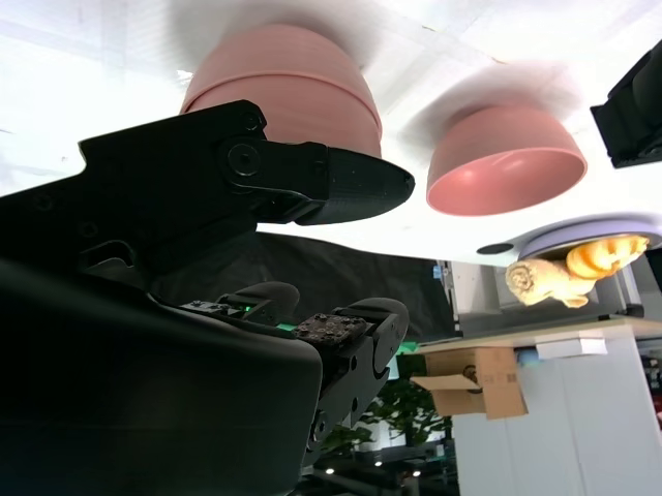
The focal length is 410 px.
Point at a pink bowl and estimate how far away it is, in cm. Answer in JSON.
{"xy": [530, 164], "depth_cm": 35.3}
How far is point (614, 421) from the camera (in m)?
1.398
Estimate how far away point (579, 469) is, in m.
1.480
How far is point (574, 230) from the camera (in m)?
0.529
